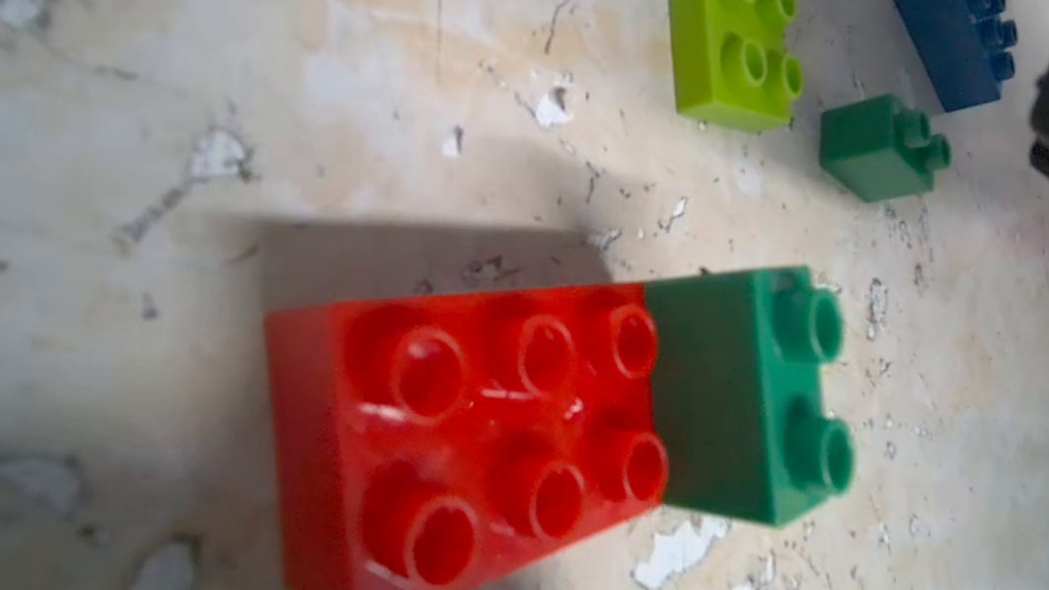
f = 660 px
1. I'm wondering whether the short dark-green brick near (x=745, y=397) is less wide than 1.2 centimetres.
nope
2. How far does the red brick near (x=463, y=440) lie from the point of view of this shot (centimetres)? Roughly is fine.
7
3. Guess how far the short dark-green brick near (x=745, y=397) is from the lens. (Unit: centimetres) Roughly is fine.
9
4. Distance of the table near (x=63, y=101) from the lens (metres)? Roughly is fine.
0.07
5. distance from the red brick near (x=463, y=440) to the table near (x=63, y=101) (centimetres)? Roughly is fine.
5
